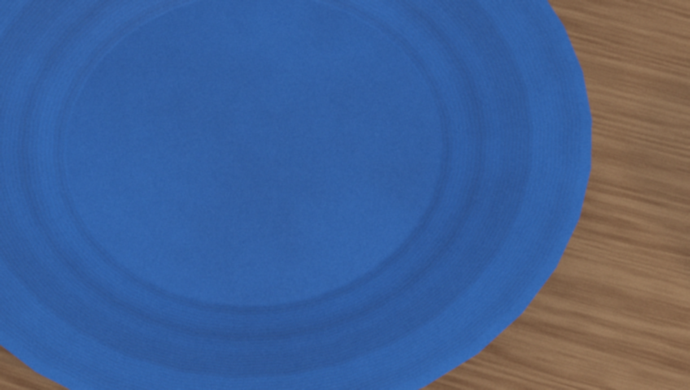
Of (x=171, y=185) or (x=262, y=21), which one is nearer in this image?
(x=171, y=185)

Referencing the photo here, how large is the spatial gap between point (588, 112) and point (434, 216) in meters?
0.055

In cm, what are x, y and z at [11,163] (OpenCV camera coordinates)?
(-9.7, -0.9, 36.1)

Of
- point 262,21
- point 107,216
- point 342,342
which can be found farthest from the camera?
point 262,21

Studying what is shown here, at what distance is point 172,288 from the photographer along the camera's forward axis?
349mm

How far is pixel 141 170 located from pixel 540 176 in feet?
0.384

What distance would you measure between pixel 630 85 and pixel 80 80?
6.80 inches

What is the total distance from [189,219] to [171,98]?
4.4 centimetres

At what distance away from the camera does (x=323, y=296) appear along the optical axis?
1.144 ft

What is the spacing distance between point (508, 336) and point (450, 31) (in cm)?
10.1

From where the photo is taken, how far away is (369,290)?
34.8 centimetres

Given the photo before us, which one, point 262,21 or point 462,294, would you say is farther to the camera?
point 262,21

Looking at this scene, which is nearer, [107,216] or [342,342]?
[342,342]

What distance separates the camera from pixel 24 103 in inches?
14.69

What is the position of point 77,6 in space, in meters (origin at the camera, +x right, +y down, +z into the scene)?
(-0.084, -0.059, 0.391)

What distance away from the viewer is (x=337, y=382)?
0.321m

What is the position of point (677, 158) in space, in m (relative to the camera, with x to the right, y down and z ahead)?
(0.102, -0.011, 0.382)

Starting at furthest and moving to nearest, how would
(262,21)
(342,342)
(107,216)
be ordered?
1. (262,21)
2. (107,216)
3. (342,342)

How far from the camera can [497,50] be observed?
0.384 metres

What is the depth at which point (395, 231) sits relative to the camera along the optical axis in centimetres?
36.1

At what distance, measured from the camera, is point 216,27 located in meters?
0.397

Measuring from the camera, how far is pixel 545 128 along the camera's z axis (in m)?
0.365

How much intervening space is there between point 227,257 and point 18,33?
0.098 meters
